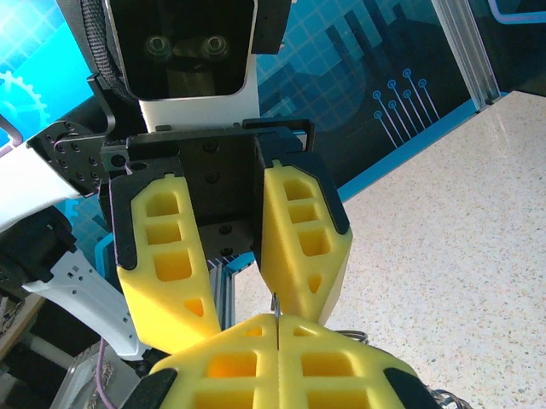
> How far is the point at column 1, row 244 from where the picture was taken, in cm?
Approximately 37.3 cm.
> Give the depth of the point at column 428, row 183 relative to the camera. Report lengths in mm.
The point at column 428, row 183 sits about 607 mm away.
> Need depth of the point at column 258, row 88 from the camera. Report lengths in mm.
Roughly 681 mm.
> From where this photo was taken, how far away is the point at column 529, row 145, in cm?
Looks like 52.7 cm.
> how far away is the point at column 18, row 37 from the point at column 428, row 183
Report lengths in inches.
Roughly 31.1 in.
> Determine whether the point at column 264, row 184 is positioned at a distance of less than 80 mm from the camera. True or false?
false
